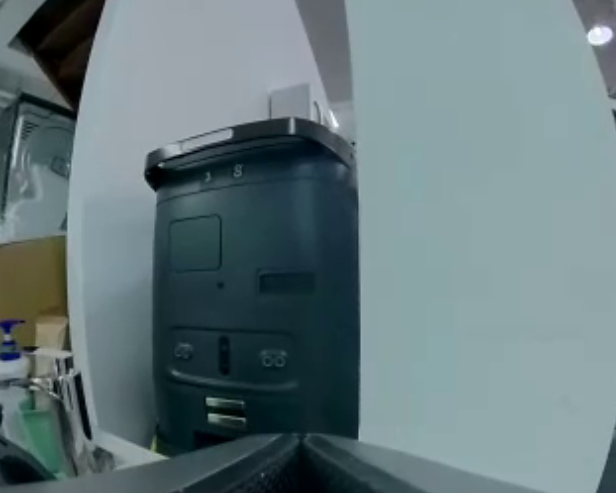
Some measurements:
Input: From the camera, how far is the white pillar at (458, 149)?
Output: 20.8 centimeters
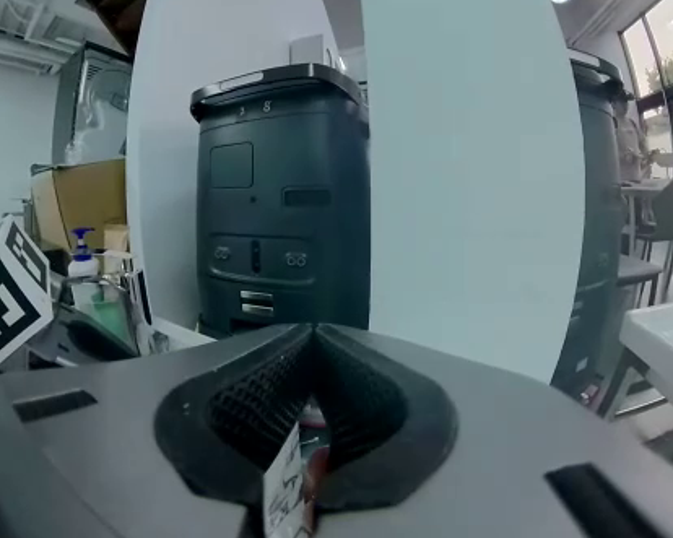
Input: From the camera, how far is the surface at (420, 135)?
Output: 19.7 centimeters
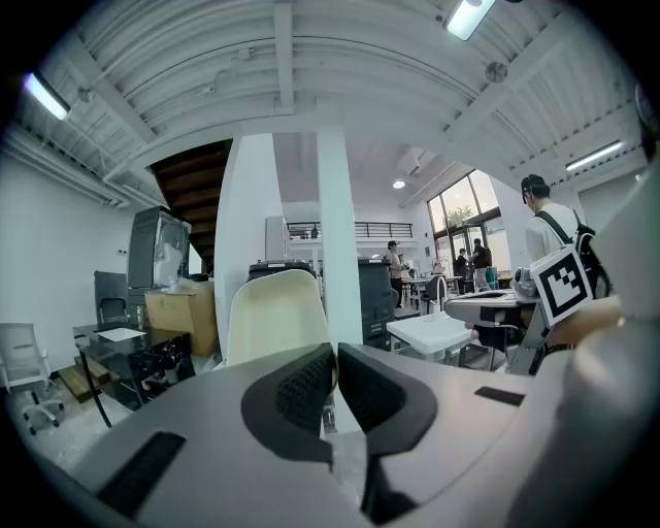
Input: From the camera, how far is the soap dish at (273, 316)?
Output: 13.0 centimeters
